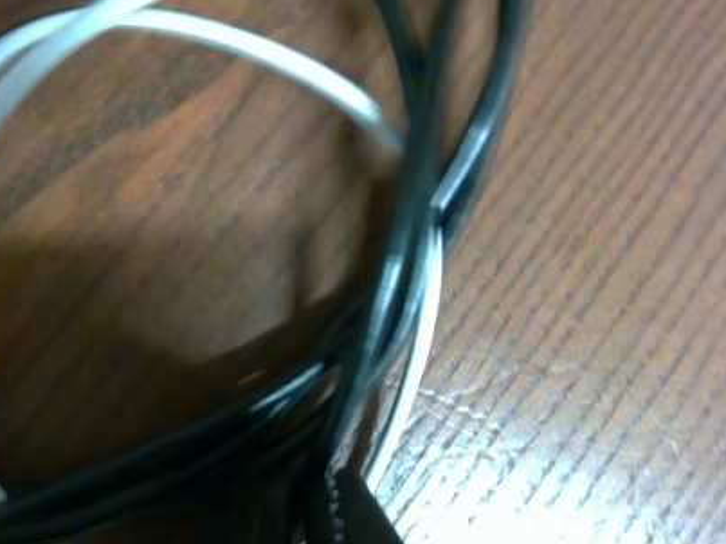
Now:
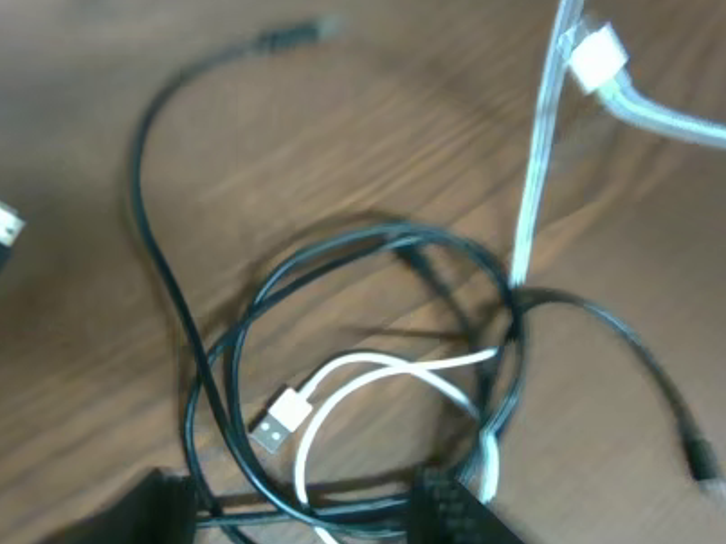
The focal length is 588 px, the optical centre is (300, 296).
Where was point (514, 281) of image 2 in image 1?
out of view
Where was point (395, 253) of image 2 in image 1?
out of view
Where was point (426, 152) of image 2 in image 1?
out of view
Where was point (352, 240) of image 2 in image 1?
out of view
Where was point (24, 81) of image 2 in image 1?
out of view
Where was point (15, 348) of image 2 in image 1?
out of view
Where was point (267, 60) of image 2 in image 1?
out of view
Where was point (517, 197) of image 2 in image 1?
out of view
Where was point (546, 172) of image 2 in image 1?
out of view
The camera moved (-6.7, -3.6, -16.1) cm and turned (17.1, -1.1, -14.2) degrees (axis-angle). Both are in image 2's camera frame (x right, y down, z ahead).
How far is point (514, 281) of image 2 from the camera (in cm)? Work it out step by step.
In image 1: out of view, so can't triangulate
Depth ~ 29.3 cm
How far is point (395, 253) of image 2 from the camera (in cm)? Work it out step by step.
In image 1: out of view, so can't triangulate
Depth ~ 28.6 cm
